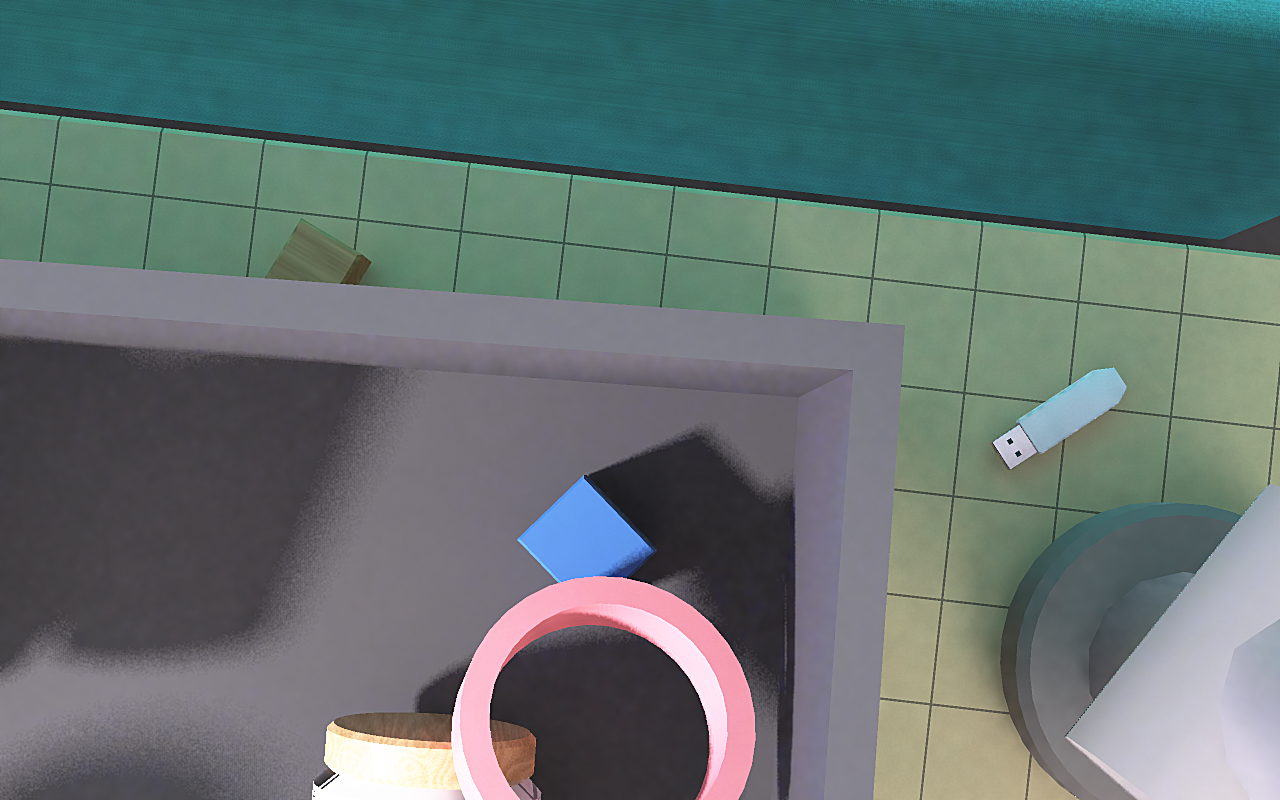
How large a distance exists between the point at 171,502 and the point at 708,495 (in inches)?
7.61

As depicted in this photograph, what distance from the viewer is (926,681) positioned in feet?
2.16

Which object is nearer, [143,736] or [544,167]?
[143,736]

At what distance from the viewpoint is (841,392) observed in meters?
0.52

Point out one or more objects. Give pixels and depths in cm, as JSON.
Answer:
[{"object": "cube", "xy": [318, 258], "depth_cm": 64.0}, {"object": "jar", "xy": [413, 758], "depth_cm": 58.1}]

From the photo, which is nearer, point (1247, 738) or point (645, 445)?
point (1247, 738)

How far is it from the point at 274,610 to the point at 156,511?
0.06 m

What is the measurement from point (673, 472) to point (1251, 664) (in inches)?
9.23

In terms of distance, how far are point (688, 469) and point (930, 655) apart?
110mm

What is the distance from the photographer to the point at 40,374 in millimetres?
660

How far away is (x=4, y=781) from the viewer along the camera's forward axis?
65.4cm

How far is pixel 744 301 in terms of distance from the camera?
0.67m

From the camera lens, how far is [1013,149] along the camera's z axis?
1082mm

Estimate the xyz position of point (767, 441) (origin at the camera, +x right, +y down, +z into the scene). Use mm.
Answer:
(46, 15, 659)

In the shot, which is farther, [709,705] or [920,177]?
[920,177]

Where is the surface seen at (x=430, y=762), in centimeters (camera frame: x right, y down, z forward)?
(-6.7, 11.5, 58.1)

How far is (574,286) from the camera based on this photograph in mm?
665

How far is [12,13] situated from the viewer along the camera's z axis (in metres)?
1.02
